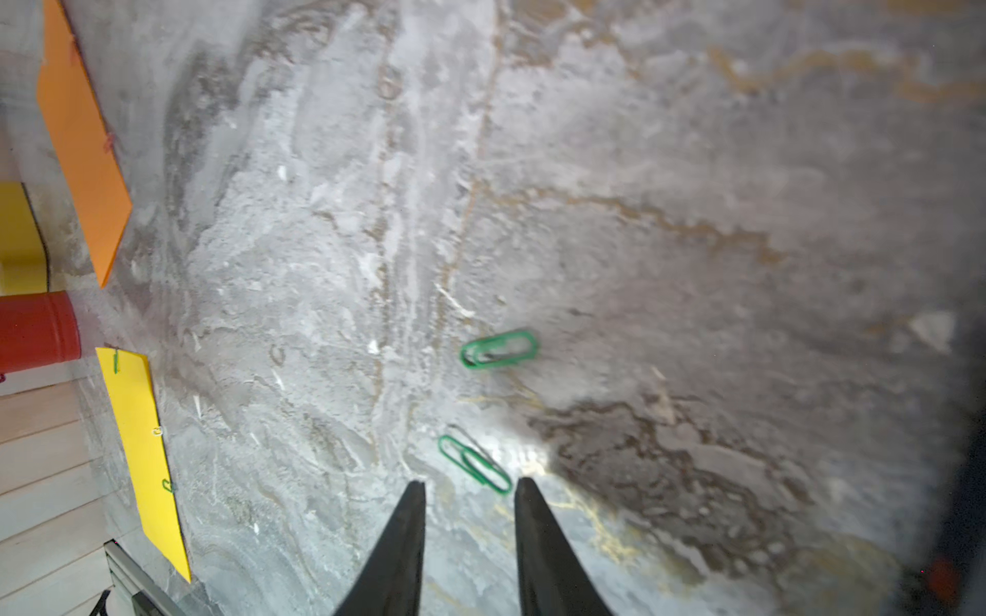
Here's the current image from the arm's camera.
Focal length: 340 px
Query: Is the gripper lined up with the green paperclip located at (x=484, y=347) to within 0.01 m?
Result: No
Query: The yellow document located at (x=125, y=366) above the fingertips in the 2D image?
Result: Yes
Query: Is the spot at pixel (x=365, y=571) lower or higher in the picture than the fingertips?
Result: Lower
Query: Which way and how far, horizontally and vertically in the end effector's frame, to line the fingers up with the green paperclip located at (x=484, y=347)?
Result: 0.003 m to the right and 0.026 m up
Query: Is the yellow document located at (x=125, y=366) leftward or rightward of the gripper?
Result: Left
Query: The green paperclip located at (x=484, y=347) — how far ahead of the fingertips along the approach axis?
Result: 0.031 m
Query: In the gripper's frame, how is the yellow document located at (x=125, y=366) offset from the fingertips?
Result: 0.354 m to the left, 0.120 m down and 0.218 m forward
